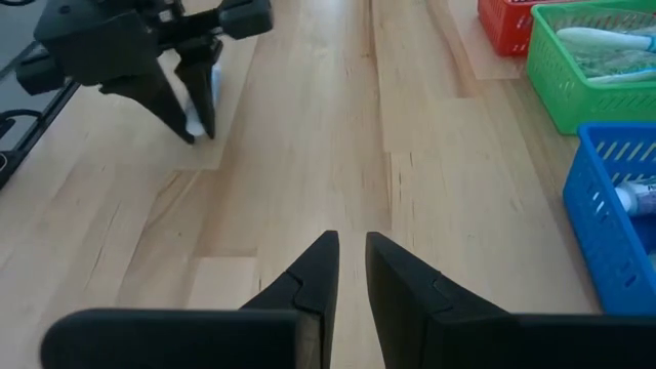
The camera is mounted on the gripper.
- Should the toothbrush near [579, 35] go down or up in the frame in order to reach the blue bin near [616, 154]?
= down
- From the blue bin near [616, 154], is the gripper toward the right or left edge of the image?
= left
- To line up with the gripper, should the toothbrush near [579, 35] travel right or left across the picture?
= left
